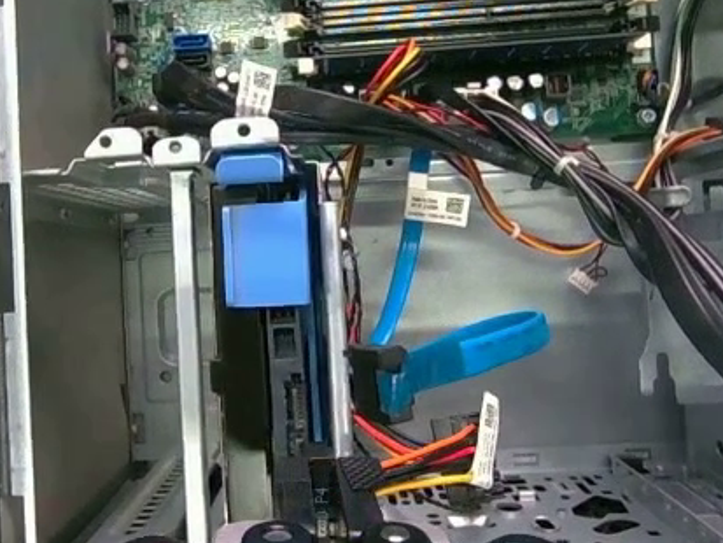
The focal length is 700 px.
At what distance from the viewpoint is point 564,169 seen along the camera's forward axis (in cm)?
24.9

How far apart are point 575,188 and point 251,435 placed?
14.2 centimetres

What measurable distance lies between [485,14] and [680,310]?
0.157 meters

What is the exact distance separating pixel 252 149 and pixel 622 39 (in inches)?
7.42

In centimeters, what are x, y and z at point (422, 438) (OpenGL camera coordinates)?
(2.8, -7.8, -33.6)

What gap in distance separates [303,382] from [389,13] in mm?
191

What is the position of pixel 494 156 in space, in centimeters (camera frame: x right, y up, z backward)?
(4.8, 4.3, -26.1)

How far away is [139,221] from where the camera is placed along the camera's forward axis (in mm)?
322

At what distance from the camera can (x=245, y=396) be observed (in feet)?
0.587

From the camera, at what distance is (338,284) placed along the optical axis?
7.34 inches

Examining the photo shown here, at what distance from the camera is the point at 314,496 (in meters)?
0.151

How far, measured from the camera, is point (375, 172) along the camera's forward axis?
0.325 metres

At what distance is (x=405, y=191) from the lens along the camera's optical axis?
1.082 feet

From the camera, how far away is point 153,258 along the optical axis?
12.75 inches

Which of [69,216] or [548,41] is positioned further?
[548,41]

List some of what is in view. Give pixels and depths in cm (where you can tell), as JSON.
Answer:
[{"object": "disk", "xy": [261, 254], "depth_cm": 17.3}, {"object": "flat blue cable", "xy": [470, 347]}]

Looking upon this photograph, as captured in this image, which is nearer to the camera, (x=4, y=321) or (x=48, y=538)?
(x=4, y=321)

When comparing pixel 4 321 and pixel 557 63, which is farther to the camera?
pixel 557 63
